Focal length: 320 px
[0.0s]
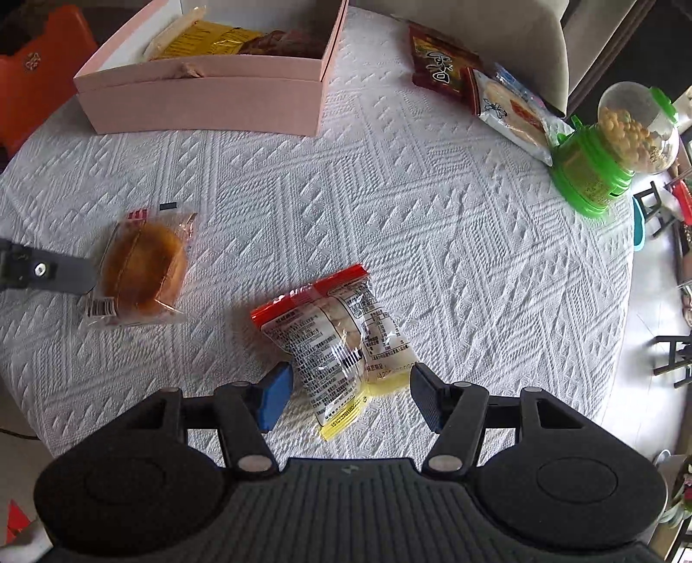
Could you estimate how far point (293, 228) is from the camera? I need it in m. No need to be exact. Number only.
0.19
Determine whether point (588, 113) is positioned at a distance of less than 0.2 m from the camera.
nope
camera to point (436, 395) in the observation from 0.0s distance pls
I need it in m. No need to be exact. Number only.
0.10
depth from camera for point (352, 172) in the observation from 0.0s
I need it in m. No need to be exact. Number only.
0.20
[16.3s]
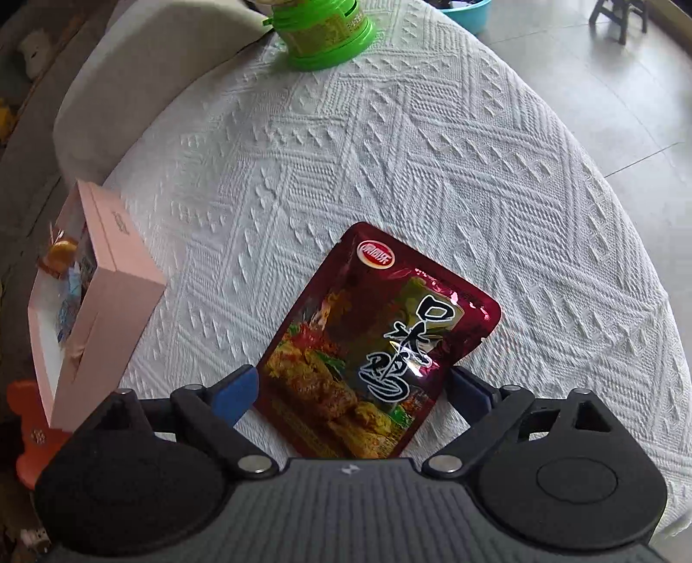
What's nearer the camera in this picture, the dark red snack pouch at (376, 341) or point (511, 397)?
point (511, 397)
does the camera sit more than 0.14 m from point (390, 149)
yep
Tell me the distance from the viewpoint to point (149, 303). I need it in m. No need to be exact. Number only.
0.24
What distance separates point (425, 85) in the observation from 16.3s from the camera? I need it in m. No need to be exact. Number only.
0.19
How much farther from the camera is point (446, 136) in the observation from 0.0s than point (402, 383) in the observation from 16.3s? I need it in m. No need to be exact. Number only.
0.10
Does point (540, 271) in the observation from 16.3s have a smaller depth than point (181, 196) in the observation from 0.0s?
yep
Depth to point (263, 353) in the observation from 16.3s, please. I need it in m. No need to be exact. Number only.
0.20
